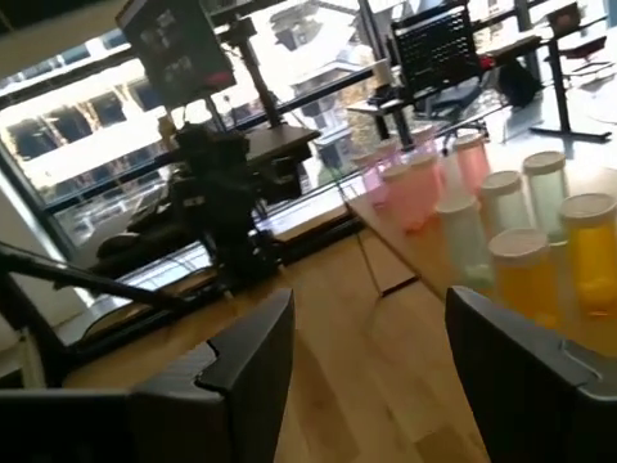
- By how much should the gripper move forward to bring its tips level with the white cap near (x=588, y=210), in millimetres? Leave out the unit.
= 123
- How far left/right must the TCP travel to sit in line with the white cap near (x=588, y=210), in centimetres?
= right 12.8
